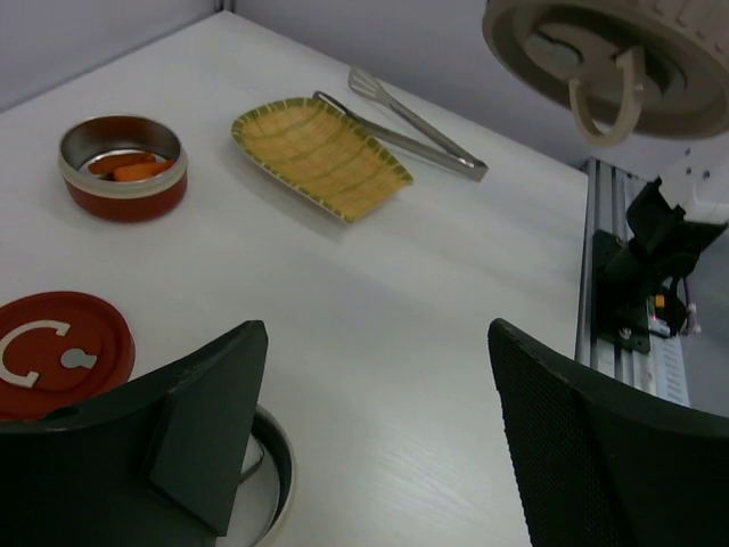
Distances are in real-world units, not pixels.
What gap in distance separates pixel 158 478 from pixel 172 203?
43.6cm

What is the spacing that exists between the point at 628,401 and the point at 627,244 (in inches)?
20.97

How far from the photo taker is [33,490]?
55 mm

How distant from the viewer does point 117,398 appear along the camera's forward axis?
83 millimetres

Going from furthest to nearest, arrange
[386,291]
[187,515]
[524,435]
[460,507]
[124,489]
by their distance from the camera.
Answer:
[386,291] → [460,507] → [524,435] → [187,515] → [124,489]

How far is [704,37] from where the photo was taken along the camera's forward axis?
0.14 metres

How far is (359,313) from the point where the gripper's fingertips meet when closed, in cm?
30.4

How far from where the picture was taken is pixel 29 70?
1.714 ft

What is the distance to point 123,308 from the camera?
39.3cm

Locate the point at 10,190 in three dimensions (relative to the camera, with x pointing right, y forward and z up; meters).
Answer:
(-0.359, 0.439, 0.083)

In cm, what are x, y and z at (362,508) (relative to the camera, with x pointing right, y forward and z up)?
(-0.6, 34.0, -18.0)

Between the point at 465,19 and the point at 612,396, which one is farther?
the point at 465,19

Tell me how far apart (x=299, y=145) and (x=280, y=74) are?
18.8 cm

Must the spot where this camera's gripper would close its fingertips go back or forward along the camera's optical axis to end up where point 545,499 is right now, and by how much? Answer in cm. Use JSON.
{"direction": "back", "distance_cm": 5.2}

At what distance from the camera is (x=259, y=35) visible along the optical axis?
2.490 ft

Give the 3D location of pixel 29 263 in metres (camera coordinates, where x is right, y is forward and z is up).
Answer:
(-0.307, 0.395, 0.009)

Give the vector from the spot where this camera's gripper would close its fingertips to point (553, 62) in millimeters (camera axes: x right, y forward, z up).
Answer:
(81, 48, 114)

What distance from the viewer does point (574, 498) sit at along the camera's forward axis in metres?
0.08

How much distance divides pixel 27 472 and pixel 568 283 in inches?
23.26

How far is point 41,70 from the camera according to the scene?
0.54 metres

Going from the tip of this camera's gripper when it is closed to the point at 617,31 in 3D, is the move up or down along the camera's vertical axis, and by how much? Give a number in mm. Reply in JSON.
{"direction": "up", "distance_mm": 107}

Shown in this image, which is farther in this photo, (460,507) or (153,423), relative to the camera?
(460,507)

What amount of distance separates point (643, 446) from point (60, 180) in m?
0.55

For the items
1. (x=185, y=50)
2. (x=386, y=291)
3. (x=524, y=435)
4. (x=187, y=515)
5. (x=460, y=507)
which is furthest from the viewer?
(x=185, y=50)

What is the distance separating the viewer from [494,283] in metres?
0.53

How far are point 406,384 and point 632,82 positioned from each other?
313 millimetres

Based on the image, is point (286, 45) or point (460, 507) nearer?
point (460, 507)
